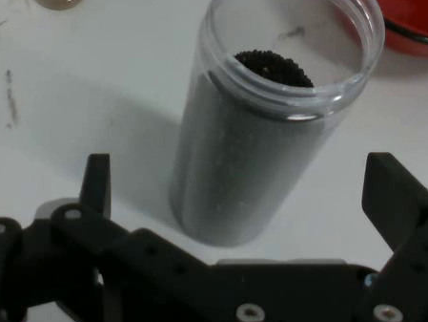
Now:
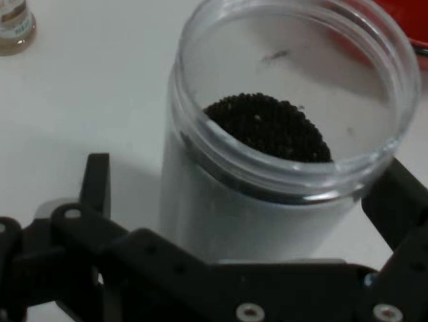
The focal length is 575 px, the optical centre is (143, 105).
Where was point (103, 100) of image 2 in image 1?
[137, 56]
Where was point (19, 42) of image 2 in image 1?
[69, 0]
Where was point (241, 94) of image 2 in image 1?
[255, 50]
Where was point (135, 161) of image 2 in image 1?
[161, 109]
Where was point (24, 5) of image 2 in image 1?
out of view
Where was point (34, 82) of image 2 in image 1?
[80, 35]
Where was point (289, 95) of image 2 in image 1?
[292, 52]
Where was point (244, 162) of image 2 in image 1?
[249, 84]
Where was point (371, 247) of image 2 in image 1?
[352, 199]
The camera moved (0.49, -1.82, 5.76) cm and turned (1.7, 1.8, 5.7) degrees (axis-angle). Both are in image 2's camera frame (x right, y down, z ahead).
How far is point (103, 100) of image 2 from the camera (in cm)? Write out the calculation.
In image 1: (137, 56)
Lens distortion: small
Without the rotation = (137, 56) rotated by (-1.7, -1.8, -5.7) degrees = (115, 75)
Disparity in y = 75 − 100 = -25 px
Pixels from centre = 75 − 105 = -30 px
Depth = (focal length × move down − pixels from centre × move ahead) / disparity = (575 × (-1.82) − (-30) × 5.76) / (-25) = (-1046.5 − (-172.8)) / (-25) = -873.7 / (-25) = 34.9 cm
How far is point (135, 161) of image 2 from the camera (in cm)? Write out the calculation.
In image 1: (161, 109)
Lens distortion: small
Without the rotation = (161, 109) rotated by (-1.7, -1.8, -5.7) degrees = (144, 125)
Disparity in y = 125 − 161 = -36 px
Pixels from centre = 125 − 105 = 20 px
Depth = (focal length × move down − pixels from centre × move ahead) / disparity = (575 × (-1.82) − 20 × 5.76) / (-36) = (-1046.5 − 115.2) / (-36) = -1161.7 / (-36) = 32.3 cm
